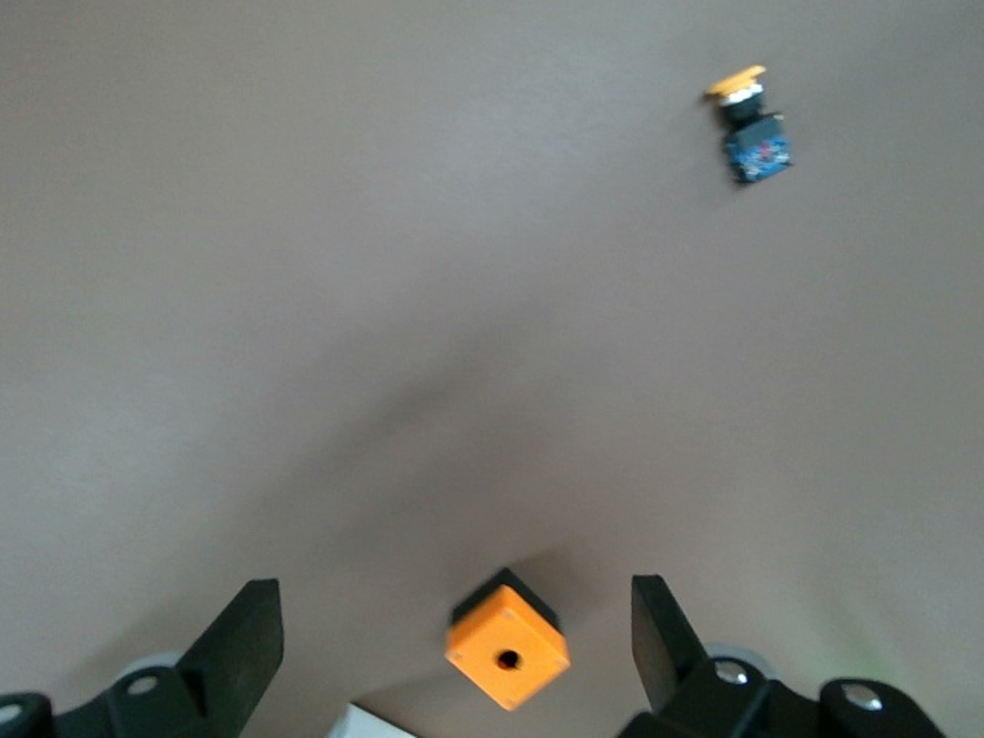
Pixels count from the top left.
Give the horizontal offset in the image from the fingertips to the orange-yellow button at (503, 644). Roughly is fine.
About 2cm right, I think.
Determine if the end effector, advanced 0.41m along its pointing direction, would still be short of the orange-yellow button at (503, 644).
No
